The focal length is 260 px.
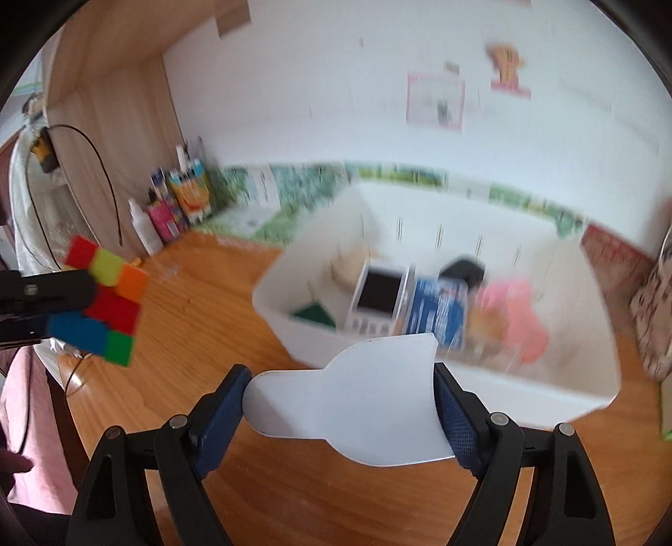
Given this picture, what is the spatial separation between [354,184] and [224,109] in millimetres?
311

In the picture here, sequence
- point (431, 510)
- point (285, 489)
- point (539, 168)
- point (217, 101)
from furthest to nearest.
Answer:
point (217, 101), point (539, 168), point (285, 489), point (431, 510)

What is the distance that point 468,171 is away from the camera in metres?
0.278

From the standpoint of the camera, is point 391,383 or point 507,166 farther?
point 507,166

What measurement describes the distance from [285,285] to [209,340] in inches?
5.26

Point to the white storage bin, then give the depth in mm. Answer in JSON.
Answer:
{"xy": [518, 393], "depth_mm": 133}

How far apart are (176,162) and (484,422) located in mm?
680

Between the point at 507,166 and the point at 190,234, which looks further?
the point at 190,234

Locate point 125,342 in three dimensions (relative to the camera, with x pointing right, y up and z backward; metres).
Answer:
(-0.117, -0.025, -0.103)

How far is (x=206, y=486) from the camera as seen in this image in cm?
16.6

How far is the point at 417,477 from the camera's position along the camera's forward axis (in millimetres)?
165

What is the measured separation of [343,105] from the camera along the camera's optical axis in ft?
0.941

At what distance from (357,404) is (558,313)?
294 mm

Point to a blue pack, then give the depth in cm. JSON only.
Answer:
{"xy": [437, 315], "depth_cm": 23.1}

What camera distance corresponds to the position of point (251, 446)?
19.6cm

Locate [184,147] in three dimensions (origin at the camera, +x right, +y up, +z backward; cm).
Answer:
(-35.7, 34.3, -44.3)

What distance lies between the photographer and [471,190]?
292mm

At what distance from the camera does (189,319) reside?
311 millimetres

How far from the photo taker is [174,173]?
411 millimetres
